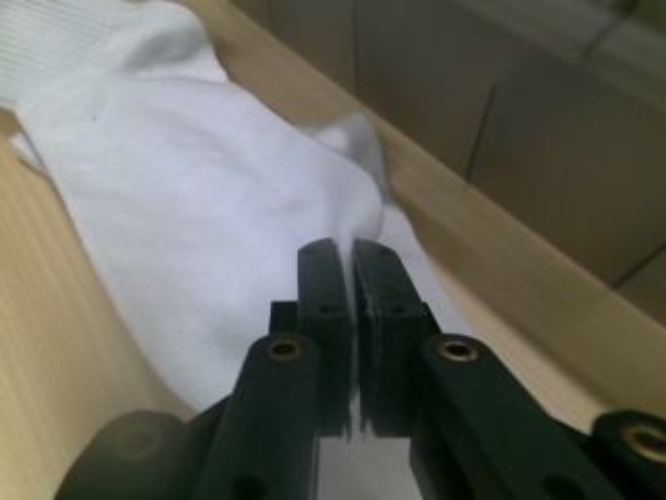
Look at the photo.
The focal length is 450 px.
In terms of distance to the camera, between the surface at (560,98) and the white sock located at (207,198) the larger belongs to the white sock located at (207,198).
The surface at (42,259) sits 16.5 centimetres from the camera.
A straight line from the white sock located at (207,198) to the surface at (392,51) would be 7.9 centimetres long.
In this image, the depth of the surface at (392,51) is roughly 15.3 centimetres.
